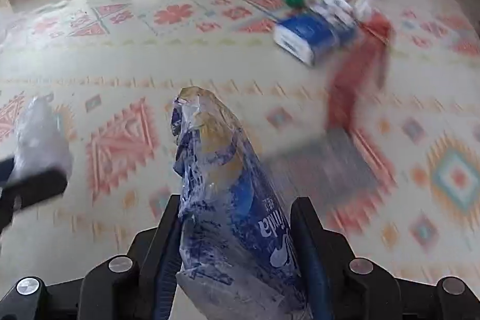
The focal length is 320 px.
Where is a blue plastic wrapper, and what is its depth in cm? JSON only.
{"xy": [241, 275], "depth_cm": 8.2}
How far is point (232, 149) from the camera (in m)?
0.102
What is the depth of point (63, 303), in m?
0.063
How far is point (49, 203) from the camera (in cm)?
22.8
